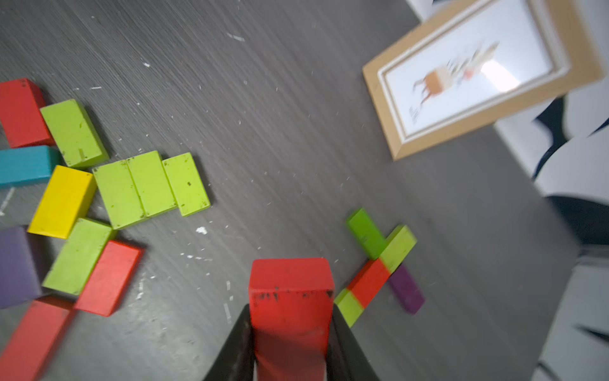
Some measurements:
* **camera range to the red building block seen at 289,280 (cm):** 7.5
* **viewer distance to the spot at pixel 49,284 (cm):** 18.5
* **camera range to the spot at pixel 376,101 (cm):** 31.3
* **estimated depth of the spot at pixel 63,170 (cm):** 19.9
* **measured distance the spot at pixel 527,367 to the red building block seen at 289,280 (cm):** 49.5
